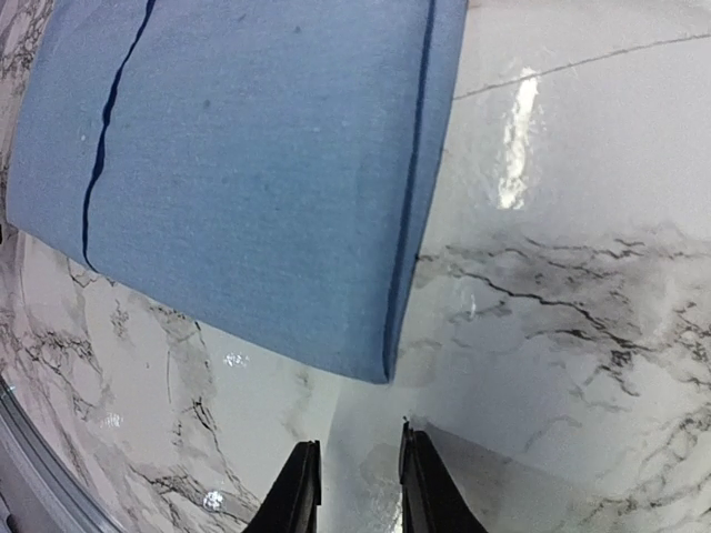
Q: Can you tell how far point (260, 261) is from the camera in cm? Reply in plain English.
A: 9.8 centimetres, roughly.
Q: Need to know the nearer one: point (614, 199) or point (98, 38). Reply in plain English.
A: Point (614, 199) is the nearer one.
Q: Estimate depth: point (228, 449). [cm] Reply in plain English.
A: I'd say 12.6 centimetres.
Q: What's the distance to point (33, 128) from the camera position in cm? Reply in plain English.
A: 16.6 centimetres or so.
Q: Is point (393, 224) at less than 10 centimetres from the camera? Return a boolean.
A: True
